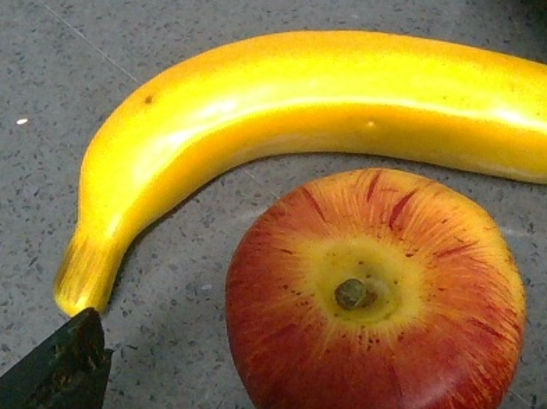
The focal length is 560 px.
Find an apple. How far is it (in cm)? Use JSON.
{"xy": [375, 290], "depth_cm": 11.5}
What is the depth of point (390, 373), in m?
0.103
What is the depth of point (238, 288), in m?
0.119
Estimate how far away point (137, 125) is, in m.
0.177
